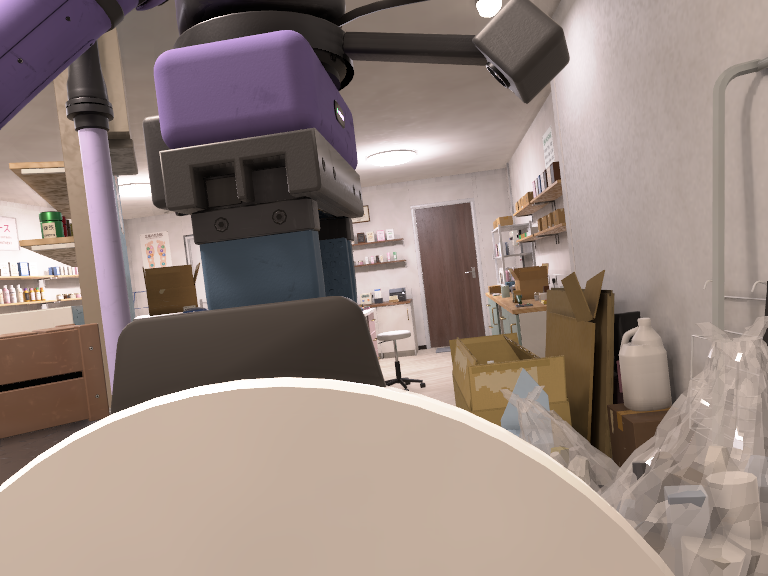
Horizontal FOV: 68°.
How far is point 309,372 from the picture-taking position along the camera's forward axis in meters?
0.15

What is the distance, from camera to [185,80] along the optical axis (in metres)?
0.18

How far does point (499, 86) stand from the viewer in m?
4.17

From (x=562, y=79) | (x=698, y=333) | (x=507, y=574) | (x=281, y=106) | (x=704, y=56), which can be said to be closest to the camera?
(x=507, y=574)

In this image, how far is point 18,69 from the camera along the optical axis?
47.6 cm

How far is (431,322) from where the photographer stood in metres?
8.07

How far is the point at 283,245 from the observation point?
7.41 inches

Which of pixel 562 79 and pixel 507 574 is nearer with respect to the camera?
pixel 507 574

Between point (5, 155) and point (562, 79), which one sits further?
point (5, 155)

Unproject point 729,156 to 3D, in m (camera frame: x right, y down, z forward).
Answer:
(0.955, -0.364, 1.566)

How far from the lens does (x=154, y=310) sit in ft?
8.73

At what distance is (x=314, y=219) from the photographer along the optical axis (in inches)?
7.40

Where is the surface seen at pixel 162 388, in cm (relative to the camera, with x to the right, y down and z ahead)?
(-6.1, 2.8, 15.7)

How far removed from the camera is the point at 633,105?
215.3 centimetres

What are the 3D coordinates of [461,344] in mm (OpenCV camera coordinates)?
(347, 253, 2536)

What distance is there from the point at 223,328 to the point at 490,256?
7942 mm

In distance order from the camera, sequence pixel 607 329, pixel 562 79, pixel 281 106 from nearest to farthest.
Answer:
pixel 281 106
pixel 607 329
pixel 562 79

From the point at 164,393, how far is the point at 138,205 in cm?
799.5

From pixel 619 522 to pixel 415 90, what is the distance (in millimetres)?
4162

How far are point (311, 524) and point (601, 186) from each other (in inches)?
106.58

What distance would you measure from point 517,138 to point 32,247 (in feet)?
16.99

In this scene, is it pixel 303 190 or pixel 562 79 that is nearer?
pixel 303 190

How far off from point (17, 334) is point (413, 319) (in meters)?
6.99
